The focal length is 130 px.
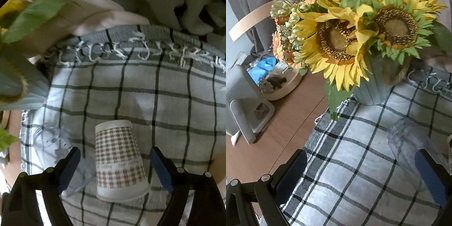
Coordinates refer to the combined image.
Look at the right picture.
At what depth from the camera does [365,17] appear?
3.39 inches

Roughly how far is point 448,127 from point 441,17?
0.246 meters

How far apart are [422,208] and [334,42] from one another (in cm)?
28.1

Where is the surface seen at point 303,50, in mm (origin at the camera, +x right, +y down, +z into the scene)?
(-41, -68, 130)

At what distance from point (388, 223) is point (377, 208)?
0.037 meters

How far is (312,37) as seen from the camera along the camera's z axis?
0.122 meters

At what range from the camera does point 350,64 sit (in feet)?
0.423

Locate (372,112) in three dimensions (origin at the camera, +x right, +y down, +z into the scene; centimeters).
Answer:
(7.5, -0.1, 28.8)

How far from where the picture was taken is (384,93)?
0.864 ft

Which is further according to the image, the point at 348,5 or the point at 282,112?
the point at 282,112

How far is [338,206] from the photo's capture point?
0.633 ft

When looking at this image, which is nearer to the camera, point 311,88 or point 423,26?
point 423,26

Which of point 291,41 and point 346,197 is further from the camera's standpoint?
point 346,197

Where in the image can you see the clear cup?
[411, 142]

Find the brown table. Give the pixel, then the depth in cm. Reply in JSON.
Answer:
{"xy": [261, 149], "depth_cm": 31.6}

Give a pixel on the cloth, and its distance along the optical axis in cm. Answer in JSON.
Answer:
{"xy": [362, 181], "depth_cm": 21.0}

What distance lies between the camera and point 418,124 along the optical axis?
24.1 centimetres

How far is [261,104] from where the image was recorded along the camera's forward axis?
0.409 metres

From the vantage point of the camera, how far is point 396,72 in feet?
0.686

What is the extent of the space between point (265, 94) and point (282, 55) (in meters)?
0.307
